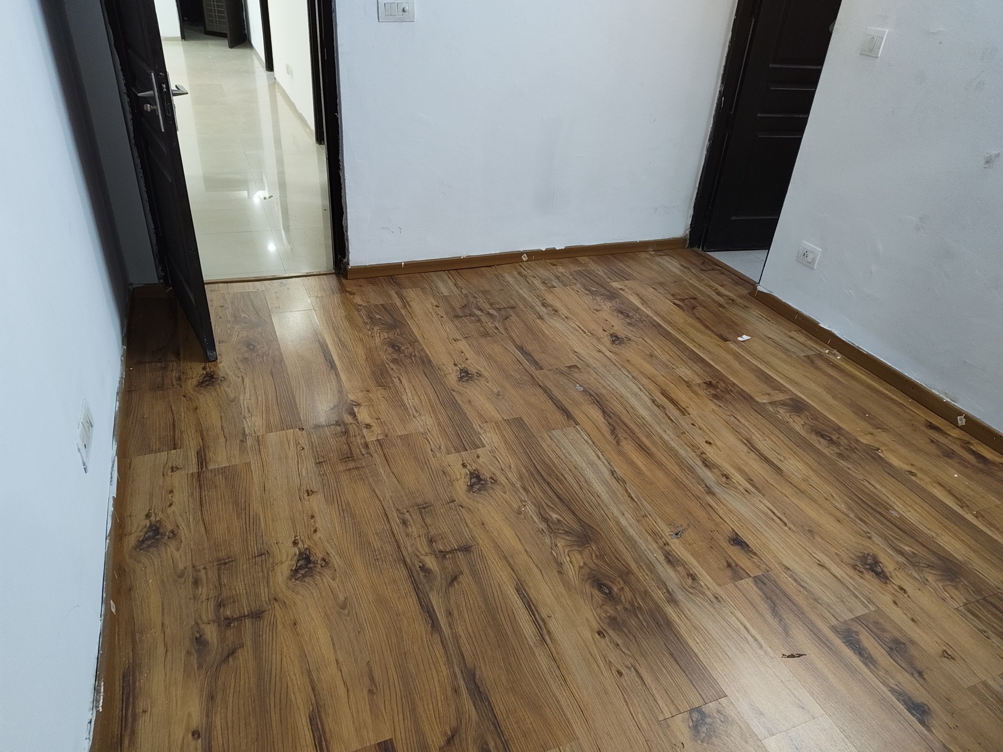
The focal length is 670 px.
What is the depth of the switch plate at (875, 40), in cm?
268.3
